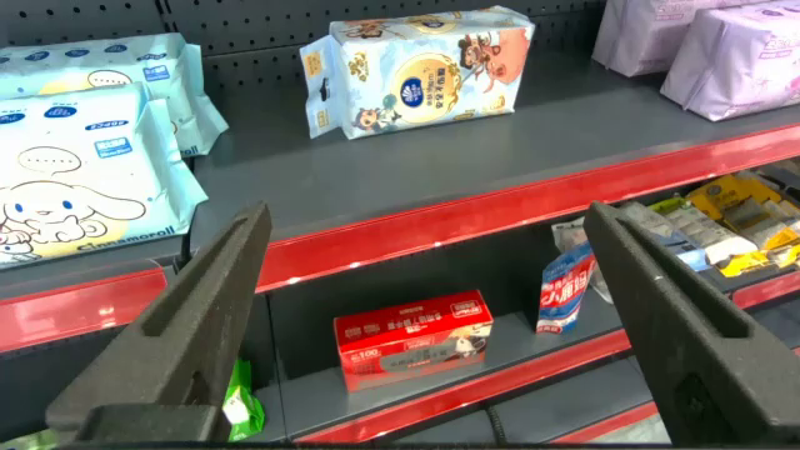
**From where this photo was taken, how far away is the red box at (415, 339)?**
617 millimetres

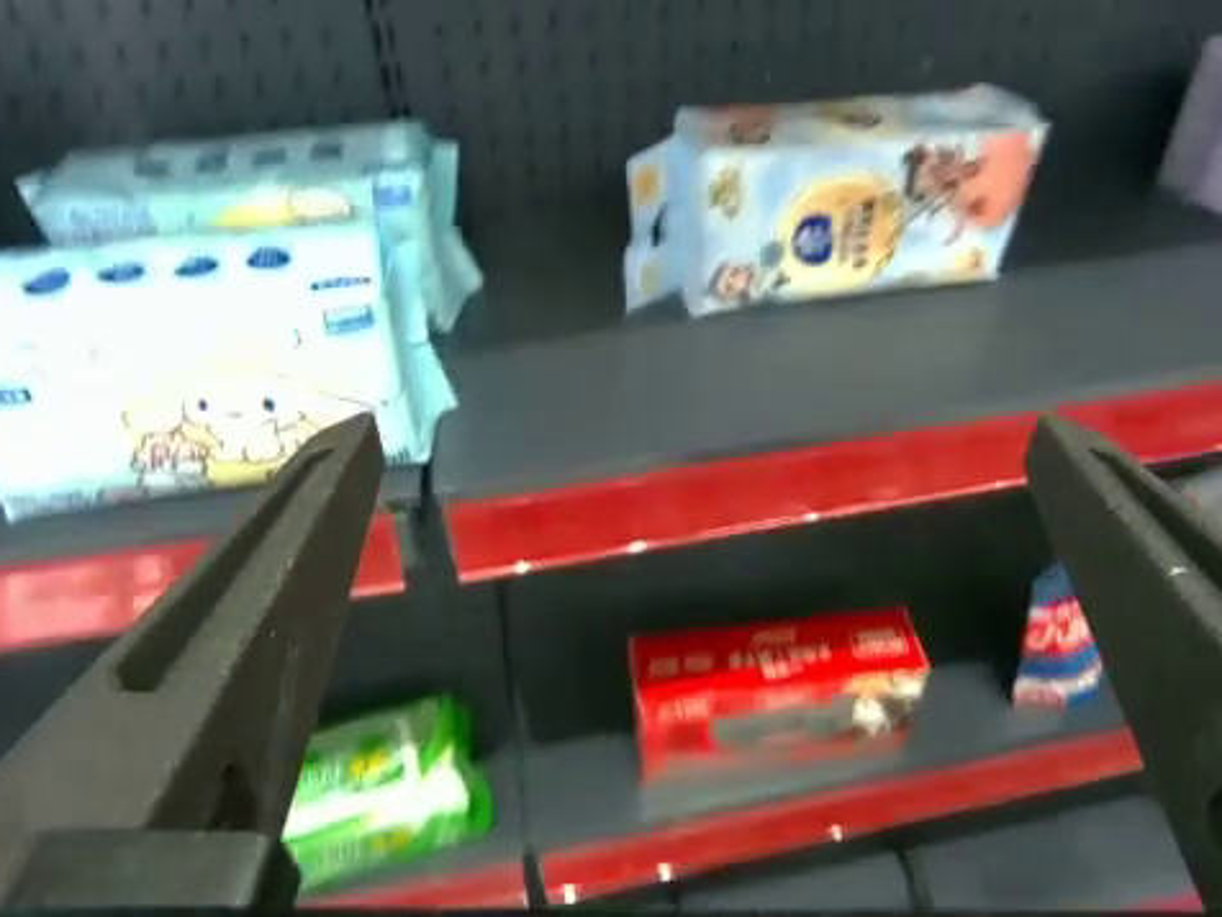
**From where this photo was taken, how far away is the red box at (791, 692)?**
682 millimetres

